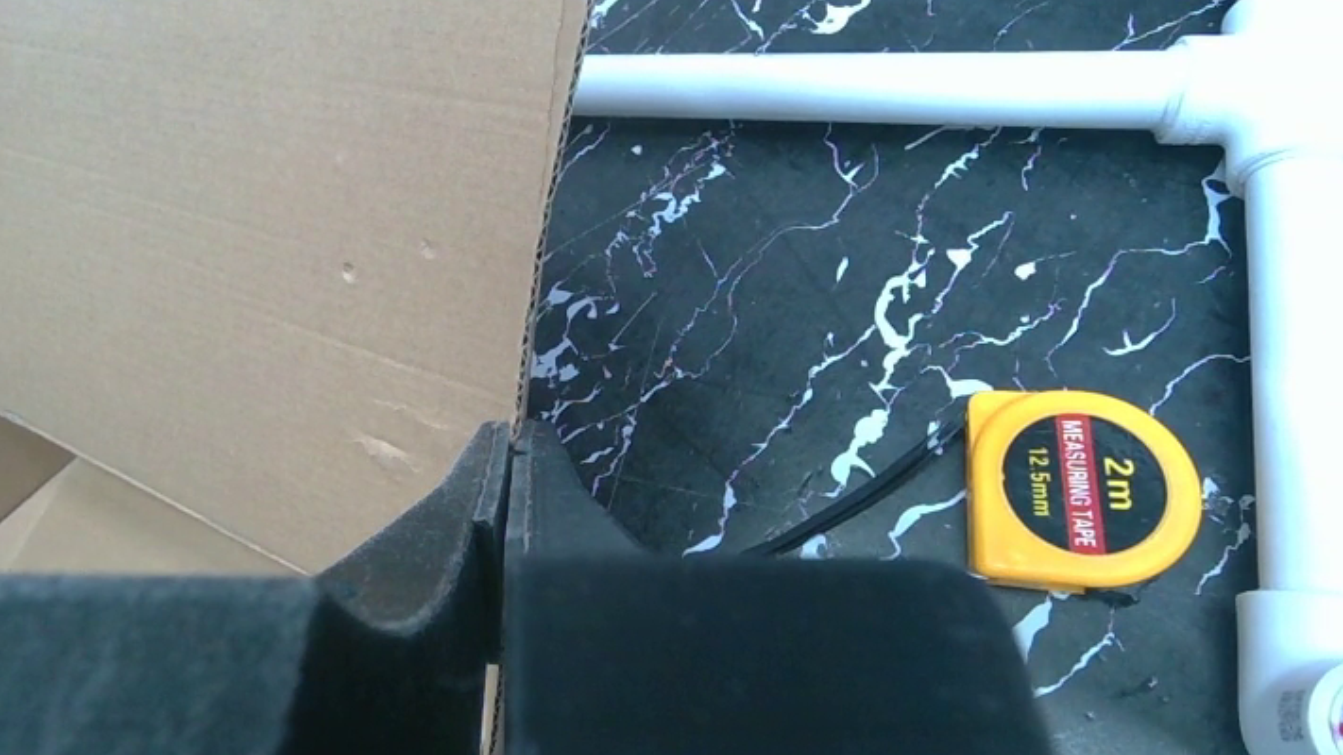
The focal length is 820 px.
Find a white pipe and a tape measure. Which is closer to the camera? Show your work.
White pipe: at (1098, 89), depth ≈ 26.9 cm
Tape measure: at (1081, 467), depth ≈ 22.8 cm
Depths: 22.8 < 26.9
Answer: tape measure
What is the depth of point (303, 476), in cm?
22.7
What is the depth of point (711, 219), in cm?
32.3
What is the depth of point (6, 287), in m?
0.279
